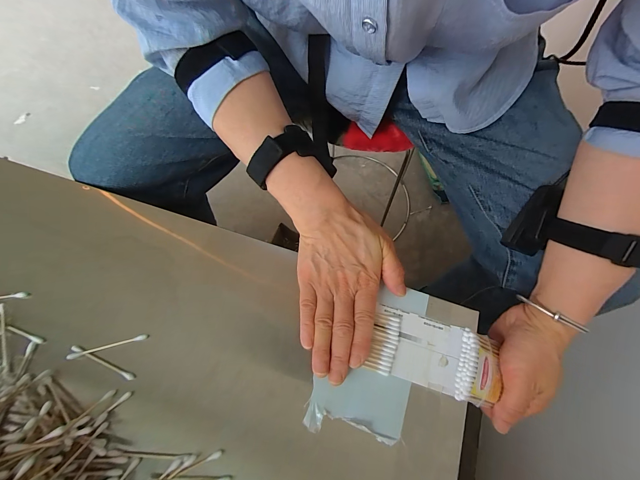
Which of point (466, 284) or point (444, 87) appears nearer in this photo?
point (444, 87)

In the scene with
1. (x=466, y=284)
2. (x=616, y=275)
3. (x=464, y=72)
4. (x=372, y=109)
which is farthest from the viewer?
(x=466, y=284)

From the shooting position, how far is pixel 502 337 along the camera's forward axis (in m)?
0.302

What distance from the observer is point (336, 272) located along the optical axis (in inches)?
11.02

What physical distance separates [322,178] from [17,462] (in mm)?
335

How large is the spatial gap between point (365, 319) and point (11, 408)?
341 mm

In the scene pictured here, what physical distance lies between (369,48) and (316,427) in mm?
322

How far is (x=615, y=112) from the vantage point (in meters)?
0.242

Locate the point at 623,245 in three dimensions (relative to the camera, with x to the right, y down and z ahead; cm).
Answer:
(24.8, 0.4, 23.2)

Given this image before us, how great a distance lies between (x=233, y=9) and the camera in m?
0.256

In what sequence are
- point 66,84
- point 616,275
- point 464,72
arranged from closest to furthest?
point 616,275, point 464,72, point 66,84

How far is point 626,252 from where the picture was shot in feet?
0.765

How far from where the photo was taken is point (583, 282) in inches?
9.77

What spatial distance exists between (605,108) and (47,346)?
1.865ft

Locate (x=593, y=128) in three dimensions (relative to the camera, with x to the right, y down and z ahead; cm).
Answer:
(23.8, -9.7, 24.7)

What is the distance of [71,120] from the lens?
107.7 cm

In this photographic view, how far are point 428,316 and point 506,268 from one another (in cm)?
16.0

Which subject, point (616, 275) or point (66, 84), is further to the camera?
point (66, 84)

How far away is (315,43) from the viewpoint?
0.326 m

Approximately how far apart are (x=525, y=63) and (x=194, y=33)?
0.345 metres

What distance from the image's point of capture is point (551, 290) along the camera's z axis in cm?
26.7

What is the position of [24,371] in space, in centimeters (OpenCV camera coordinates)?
(-28.0, 12.5, 26.9)

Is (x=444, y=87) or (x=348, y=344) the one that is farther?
(x=444, y=87)
